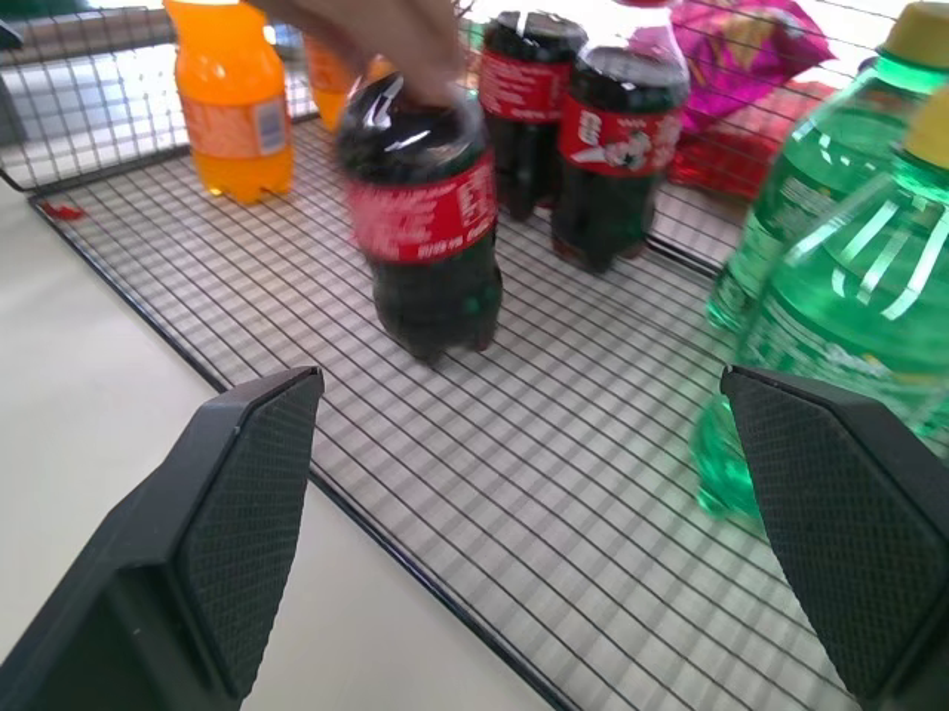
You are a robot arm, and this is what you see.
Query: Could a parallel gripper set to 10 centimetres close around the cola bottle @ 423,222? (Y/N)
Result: Y.
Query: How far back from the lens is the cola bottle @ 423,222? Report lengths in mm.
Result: About 229 millimetres.
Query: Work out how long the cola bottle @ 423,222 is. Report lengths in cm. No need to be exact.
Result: About 12 centimetres.
